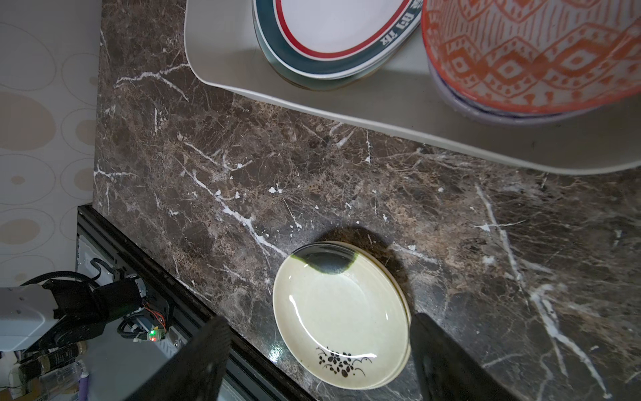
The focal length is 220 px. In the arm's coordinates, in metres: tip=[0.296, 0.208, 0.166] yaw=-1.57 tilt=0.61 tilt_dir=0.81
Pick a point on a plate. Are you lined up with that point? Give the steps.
Plate: at (341, 312)
Spot straight below the gripper: (386, 241)
Offset right in the picture ≈ -0.049 m
Offset up in the picture ≈ -0.082 m
Picture right, in the arm's axes = (cos(yaw), sin(yaw)) = (cos(-1.57), sin(-1.57)) = (0.001, -1.000)
Picture up, in the arm's axes = (-sin(yaw), cos(yaw)) = (1.000, 0.001)
Move = offset right * picture right + offset up * picture up = -0.049 * (0.001, -1.000) + (-0.082) * (1.000, 0.001) = (-0.082, 0.049) m
Target = tip + move = (0.296, 0.208) + (-0.082, 0.049) = (0.214, 0.257) m
Length of the move = sqrt((-0.082)^2 + 0.049^2) = 0.096 m
Lined up (within 0.02 m)? 0.096 >= 0.02, so no
